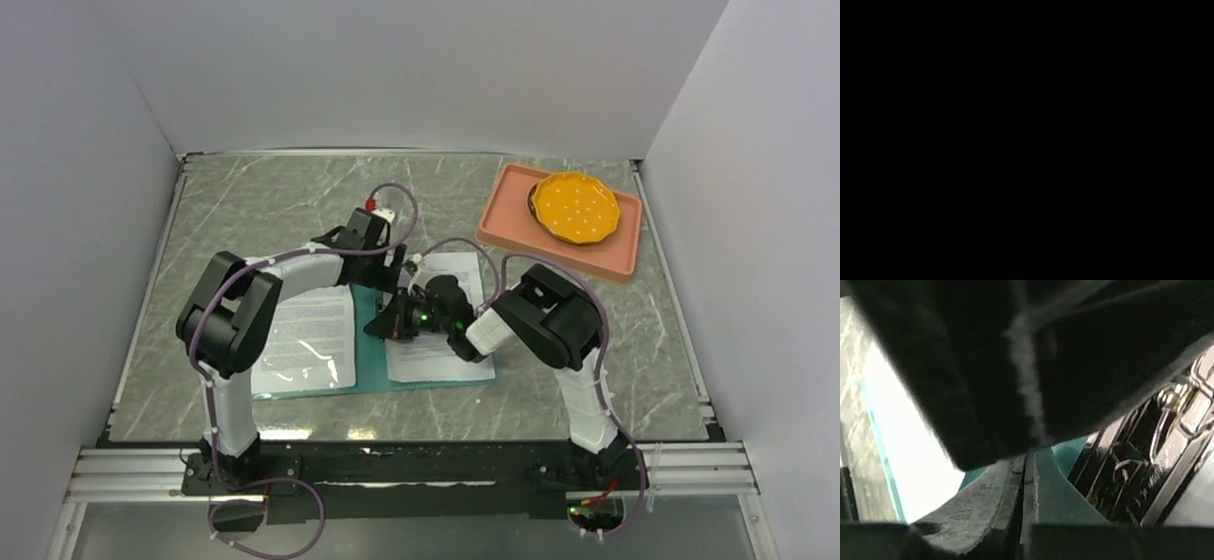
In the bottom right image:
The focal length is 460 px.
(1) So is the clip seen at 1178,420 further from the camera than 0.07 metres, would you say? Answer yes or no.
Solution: Yes
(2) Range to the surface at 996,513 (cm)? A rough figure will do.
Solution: 9 centimetres
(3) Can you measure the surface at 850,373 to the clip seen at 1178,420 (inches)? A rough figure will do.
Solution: 14 inches
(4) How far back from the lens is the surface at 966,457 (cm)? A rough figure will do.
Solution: 5 centimetres
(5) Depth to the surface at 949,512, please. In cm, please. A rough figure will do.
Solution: 9 centimetres
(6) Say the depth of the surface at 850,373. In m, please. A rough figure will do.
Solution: 0.41 metres
